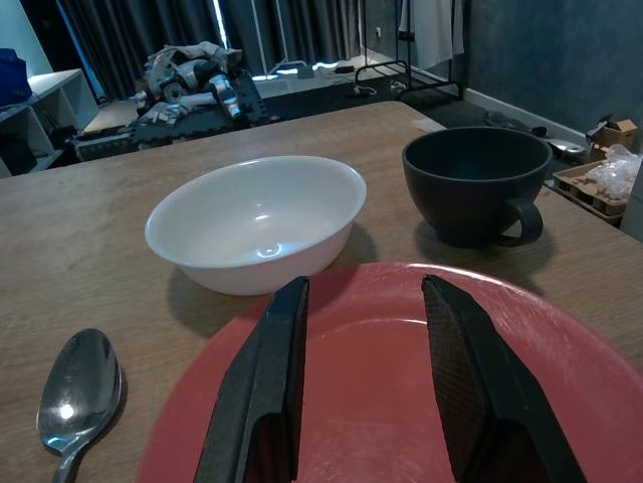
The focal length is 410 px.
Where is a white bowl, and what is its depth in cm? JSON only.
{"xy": [257, 223], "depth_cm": 34.1}
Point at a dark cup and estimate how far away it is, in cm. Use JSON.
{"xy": [449, 180], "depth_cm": 25.3}
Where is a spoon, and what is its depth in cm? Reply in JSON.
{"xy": [83, 387], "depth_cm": 21.7}
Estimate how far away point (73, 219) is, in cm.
42.2
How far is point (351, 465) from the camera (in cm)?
17.5
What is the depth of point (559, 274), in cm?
26.5
